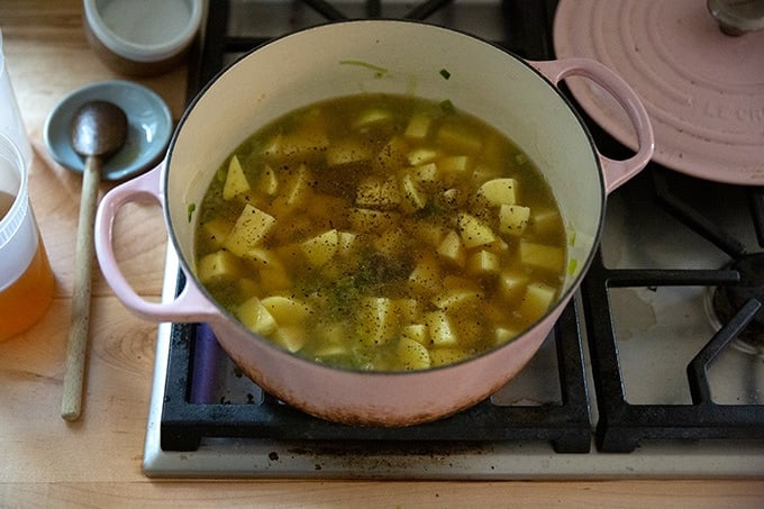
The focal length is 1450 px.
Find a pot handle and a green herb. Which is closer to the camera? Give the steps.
Pot handle: pixel (110, 266), depth ≈ 81.0 cm
Green herb: pixel (366, 65), depth ≈ 99.8 cm
Compare the depths: 81.0 < 99.8
Closer to the camera: pot handle
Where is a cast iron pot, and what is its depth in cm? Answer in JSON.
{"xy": [352, 74], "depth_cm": 100.5}
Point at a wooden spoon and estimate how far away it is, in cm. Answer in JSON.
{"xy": [94, 148], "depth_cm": 103.1}
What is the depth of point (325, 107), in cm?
101.8
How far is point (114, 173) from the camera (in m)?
1.036
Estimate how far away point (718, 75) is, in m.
1.057
